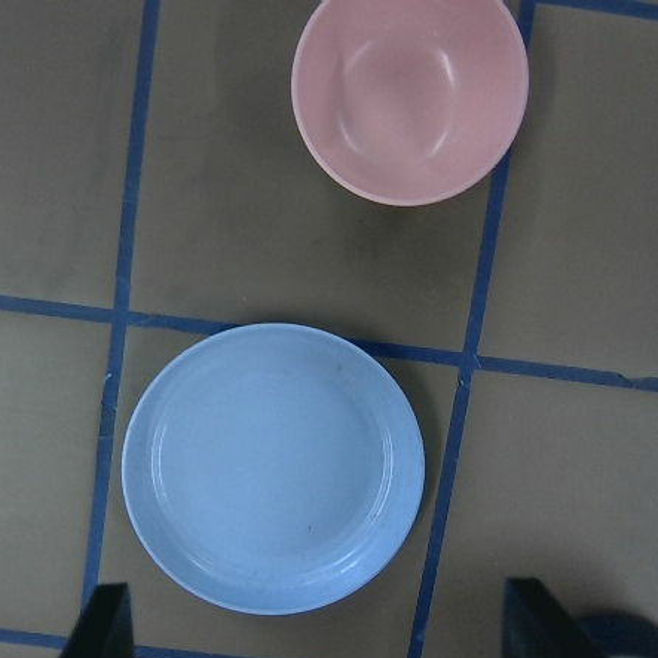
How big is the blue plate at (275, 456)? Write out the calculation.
Physical size ≈ 20.0 cm
Edges: (122, 469), (422, 469)
Apparent size = 422 − 122 = 300 px
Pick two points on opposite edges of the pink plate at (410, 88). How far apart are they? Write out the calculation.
Physical size ≈ 13.3 cm
Edges: (293, 102), (525, 102)
Apparent size = 525 − 293 = 232 px
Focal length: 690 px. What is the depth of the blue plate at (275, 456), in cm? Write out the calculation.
Distance = focal length × physical size ÷ apparent size = 690 × 20.0 ÷ 300 = 46.0 cm
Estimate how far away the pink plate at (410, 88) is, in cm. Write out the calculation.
Distance = focal length × physical size ÷ apparent size = 690 × 13.3 ÷ 232 = 39.6 cm
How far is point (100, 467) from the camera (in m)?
0.483
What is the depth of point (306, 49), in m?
0.399
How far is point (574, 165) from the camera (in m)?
0.456
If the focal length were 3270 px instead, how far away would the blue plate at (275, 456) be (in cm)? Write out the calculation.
Distance = focal length × physical size ÷ apparent size = 3270 × 20.0 ÷ 300 = 218.0 cm
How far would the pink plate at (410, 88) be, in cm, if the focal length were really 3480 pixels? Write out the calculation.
Distance = focal length × physical size ÷ apparent size = 3480 × 13.3 ÷ 232 = 199.5 cm
